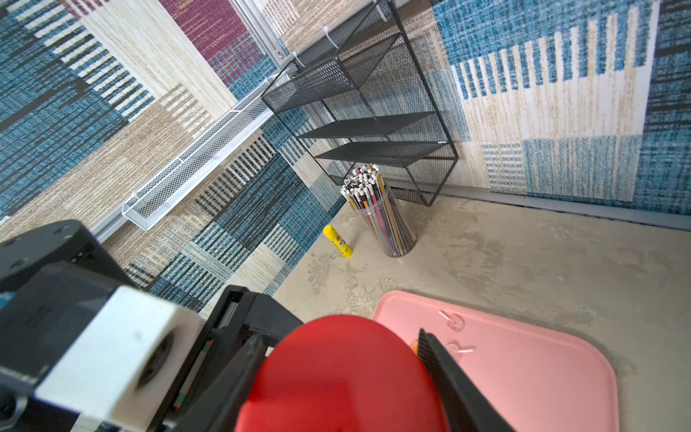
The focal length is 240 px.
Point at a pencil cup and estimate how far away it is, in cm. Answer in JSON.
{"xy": [382, 215], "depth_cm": 46.7}
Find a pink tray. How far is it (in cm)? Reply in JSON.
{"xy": [541, 374], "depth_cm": 29.2}
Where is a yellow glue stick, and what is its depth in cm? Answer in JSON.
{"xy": [329, 231], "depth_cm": 57.6}
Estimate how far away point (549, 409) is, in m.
0.272
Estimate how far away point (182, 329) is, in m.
0.085
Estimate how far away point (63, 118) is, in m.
0.457
